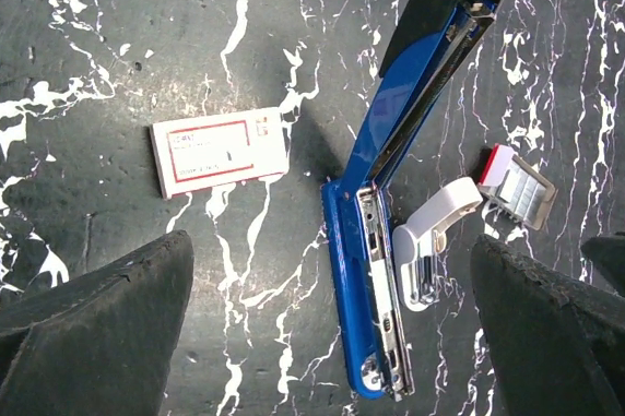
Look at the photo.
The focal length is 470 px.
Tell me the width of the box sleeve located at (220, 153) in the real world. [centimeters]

3.6 cm

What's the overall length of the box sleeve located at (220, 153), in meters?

0.070 m

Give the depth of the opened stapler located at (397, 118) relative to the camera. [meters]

0.225 m

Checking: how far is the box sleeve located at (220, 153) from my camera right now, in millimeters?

251 mm

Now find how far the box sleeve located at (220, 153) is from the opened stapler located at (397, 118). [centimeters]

9.5 cm

